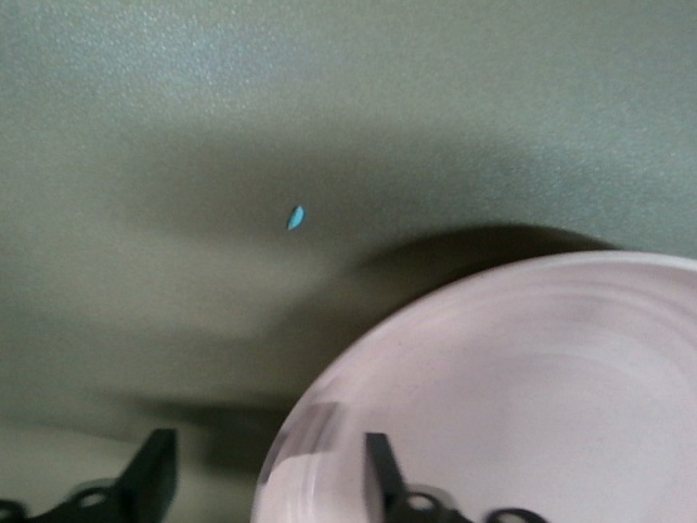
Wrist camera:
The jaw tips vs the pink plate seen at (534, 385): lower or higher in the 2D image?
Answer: lower
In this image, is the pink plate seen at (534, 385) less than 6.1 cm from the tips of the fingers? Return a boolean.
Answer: false
